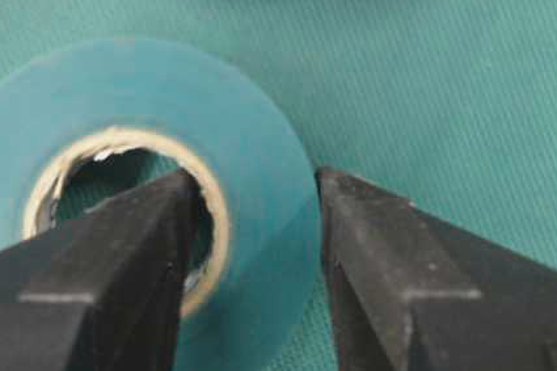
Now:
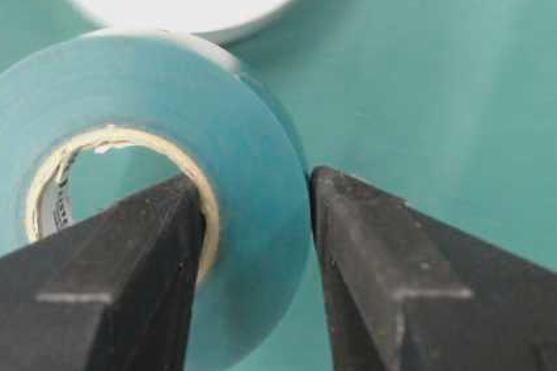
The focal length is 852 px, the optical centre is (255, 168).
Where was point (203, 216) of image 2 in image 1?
moved
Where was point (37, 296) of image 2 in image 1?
on the gripper
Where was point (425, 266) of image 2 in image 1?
on the gripper
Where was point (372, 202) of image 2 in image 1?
on the gripper
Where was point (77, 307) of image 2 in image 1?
on the gripper
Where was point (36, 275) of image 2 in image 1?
on the gripper
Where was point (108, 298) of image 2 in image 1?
on the gripper
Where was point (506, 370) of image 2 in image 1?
on the gripper
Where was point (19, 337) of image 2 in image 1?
on the gripper
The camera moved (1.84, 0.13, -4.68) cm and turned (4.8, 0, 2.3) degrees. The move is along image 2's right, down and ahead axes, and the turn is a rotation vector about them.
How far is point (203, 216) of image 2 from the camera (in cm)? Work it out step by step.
In image 1: it moved, so can't triangulate
Depth ≈ 15.0 cm
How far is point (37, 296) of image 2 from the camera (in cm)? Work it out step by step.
In image 1: it moves with the camera, so can't triangulate
Depth ≈ 9.1 cm
